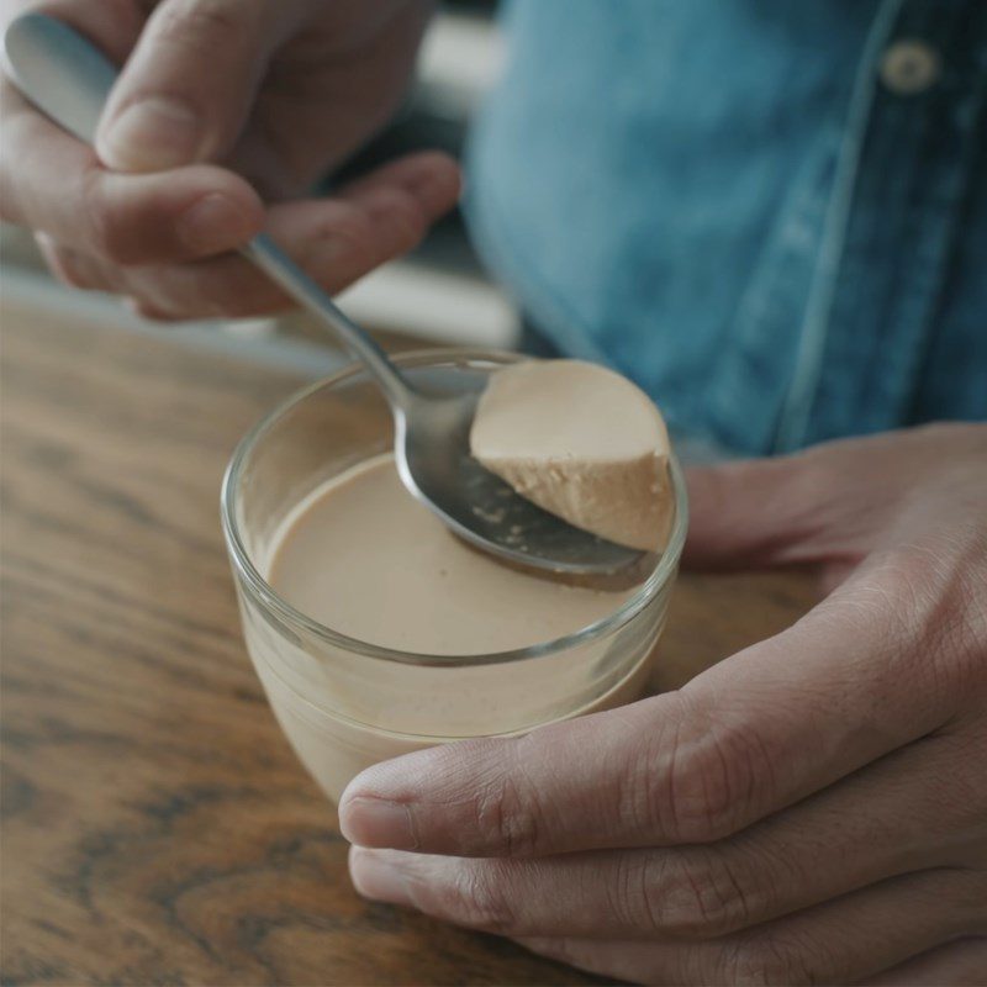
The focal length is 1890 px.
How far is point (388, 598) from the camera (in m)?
0.340
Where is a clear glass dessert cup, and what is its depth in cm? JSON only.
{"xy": [391, 684], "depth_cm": 30.7}
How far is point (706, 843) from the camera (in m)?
0.302
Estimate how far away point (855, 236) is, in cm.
43.7
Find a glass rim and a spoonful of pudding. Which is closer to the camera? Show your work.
Glass rim: at (397, 654), depth ≈ 29.5 cm
Spoonful of pudding: at (579, 447), depth ≈ 33.1 cm
Compare the depths: 29.5 < 33.1
Closer: glass rim
